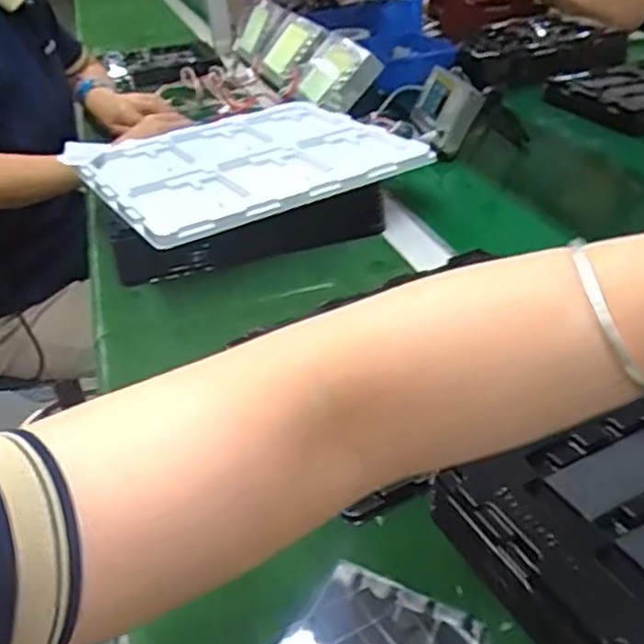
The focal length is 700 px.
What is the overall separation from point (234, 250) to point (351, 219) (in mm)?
131

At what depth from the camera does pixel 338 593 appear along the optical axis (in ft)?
1.27

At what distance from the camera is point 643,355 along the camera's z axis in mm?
258

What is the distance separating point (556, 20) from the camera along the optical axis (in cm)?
135.3

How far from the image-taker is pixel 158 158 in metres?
0.87

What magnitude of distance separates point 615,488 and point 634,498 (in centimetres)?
1.1

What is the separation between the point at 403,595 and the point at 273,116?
0.77 meters

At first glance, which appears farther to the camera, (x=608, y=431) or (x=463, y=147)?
(x=463, y=147)

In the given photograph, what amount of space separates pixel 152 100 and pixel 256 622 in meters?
0.94

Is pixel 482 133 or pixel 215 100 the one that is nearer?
pixel 482 133

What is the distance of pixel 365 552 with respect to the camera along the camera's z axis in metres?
0.41

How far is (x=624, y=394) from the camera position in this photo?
0.27 m

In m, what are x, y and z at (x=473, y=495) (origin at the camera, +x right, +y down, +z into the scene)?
(0.083, 0.095, 0.385)

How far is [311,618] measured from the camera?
1.230 ft

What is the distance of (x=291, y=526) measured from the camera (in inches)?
10.23

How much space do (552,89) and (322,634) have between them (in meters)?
0.95

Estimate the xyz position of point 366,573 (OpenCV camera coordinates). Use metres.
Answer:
(0.025, 0.140, 0.393)

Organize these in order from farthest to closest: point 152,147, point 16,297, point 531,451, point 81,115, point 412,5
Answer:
point 412,5
point 81,115
point 16,297
point 152,147
point 531,451

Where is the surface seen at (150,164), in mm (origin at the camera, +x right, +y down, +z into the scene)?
(-215, -198, 876)

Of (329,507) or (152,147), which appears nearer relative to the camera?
(329,507)

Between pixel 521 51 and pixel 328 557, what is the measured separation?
3.636ft

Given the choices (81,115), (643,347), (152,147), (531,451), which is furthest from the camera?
(81,115)

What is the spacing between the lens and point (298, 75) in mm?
1184
